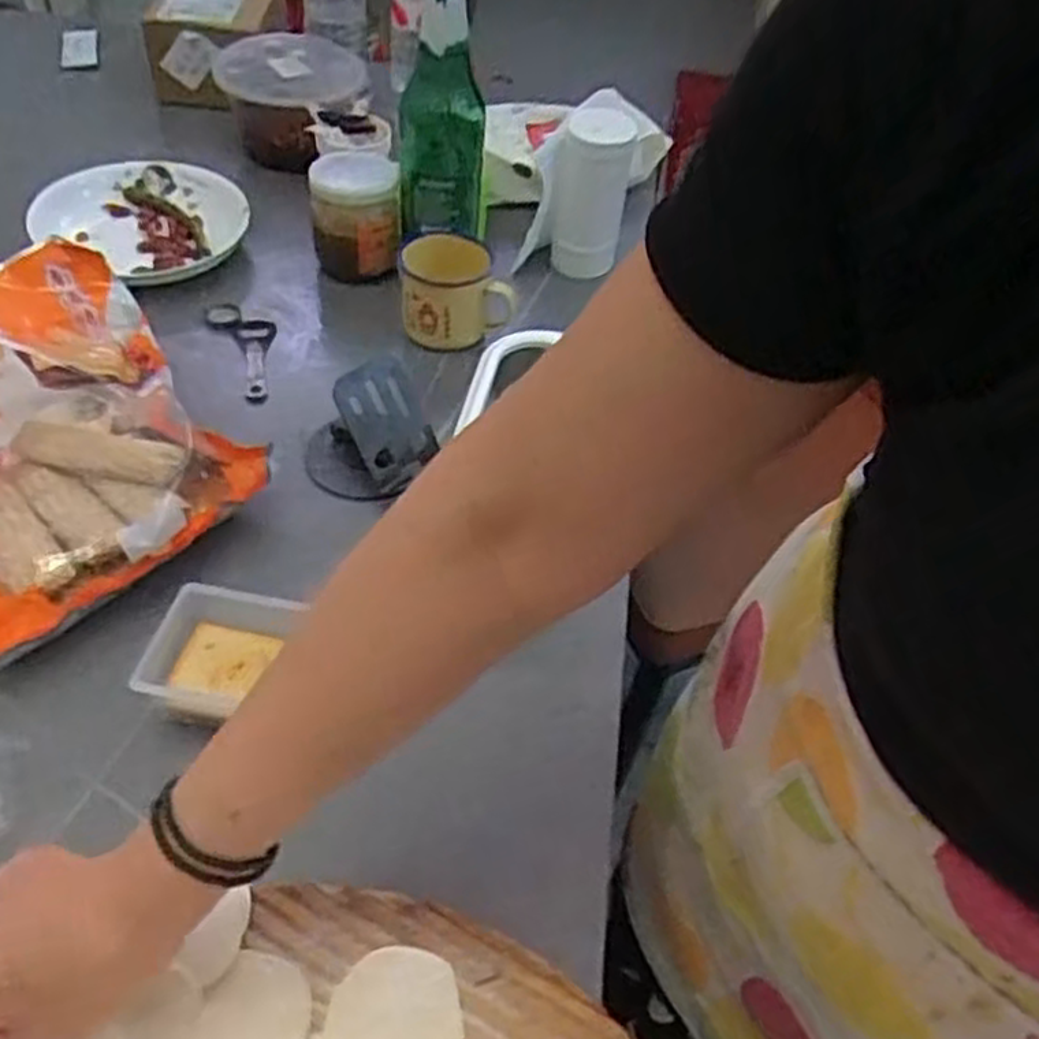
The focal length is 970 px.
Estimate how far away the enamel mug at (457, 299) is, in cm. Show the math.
Endpoints: (457, 234), (457, 351)
Real size ≈ 9.6 cm
Size in pixels = 351 - 234 = 117 px
Distance = focal length * real size / size in pixels = 970 * 9.6 / 117 = 79.6 cm
